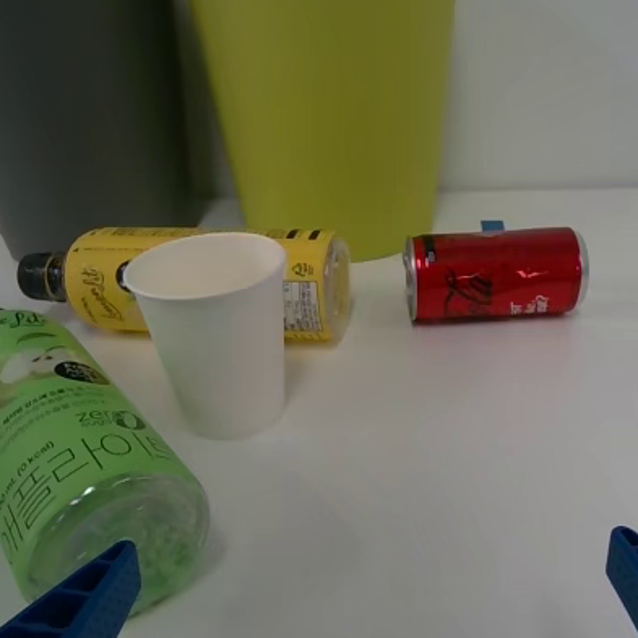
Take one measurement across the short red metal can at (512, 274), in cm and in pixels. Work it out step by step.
Physical size: about 10.8 cm
Opposite edges: (405, 282), (588, 269)
Size in pixels = sqrt((588 - 405)^2 + (282 - 269)^2) = 183 px
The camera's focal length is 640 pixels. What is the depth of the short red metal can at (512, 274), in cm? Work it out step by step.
Depth = focal length * physical size / size in pixels = 640 * 10.8 / 183 = 37.8 cm
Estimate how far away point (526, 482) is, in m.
0.28
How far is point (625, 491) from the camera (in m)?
0.27
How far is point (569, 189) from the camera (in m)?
0.62
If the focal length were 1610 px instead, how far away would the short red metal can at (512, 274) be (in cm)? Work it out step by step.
Depth = focal length * physical size / size in pixels = 1610 * 10.8 / 183 = 95.0 cm
